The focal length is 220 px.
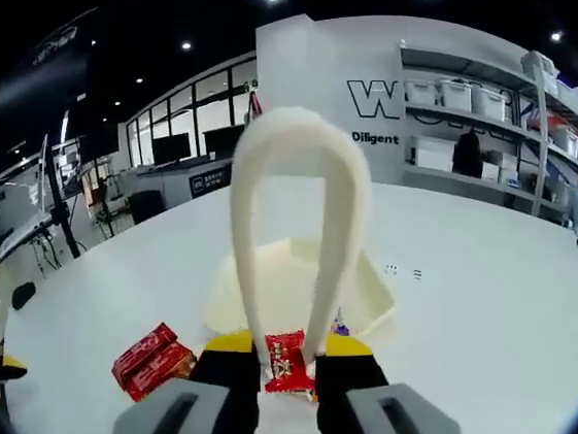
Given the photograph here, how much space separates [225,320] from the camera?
8.23 inches

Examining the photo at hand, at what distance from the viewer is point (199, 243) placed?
416 millimetres

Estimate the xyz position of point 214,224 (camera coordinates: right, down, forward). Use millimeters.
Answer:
(-180, 16, 506)

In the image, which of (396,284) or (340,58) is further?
(340,58)

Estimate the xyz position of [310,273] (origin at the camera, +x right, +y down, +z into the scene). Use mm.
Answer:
(30, 78, 291)

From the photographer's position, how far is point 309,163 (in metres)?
2.390

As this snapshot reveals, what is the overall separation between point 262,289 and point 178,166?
90.81 inches

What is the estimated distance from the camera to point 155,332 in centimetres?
18.3

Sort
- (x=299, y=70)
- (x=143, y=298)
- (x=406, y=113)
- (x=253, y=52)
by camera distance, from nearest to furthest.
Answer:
(x=143, y=298) < (x=406, y=113) < (x=299, y=70) < (x=253, y=52)

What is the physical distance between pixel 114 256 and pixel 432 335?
599 mm

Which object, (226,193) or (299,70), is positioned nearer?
(226,193)

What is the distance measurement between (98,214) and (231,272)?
4.790m

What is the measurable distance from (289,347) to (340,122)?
2406 mm

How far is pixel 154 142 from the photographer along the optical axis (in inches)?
87.26

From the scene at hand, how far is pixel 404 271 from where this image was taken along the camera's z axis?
0.289 m

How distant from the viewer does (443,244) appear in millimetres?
346

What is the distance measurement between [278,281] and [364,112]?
88.70 inches

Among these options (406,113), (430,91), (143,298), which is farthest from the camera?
(406,113)

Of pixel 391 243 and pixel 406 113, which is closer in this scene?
pixel 391 243

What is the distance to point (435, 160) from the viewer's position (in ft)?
4.847

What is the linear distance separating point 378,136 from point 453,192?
955 millimetres

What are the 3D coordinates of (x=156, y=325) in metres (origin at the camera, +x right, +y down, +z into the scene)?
(-0.170, 0.135, 0.213)

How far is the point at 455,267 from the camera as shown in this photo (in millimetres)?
280
